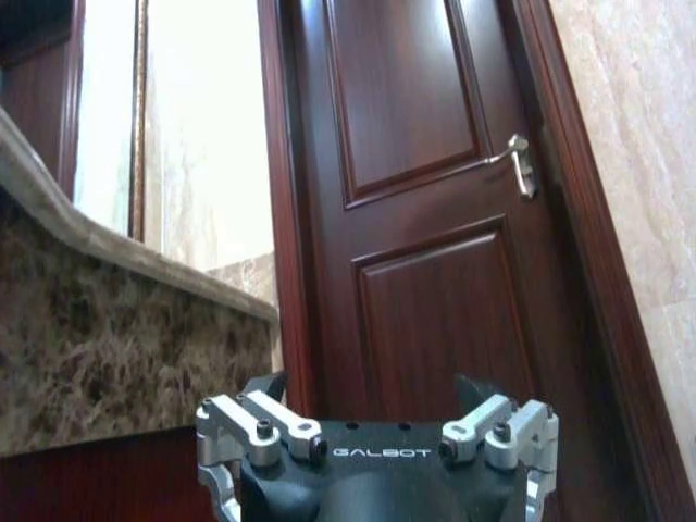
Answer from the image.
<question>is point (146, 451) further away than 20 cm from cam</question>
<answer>Yes.</answer>
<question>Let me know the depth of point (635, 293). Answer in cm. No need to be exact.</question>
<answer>78 cm.</answer>
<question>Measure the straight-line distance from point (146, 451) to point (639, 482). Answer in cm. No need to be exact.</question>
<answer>93 cm.</answer>
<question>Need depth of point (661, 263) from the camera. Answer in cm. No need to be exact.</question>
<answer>78 cm.</answer>
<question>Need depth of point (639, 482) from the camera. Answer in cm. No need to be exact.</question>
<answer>72 cm.</answer>
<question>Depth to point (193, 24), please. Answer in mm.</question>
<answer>1311 mm.</answer>
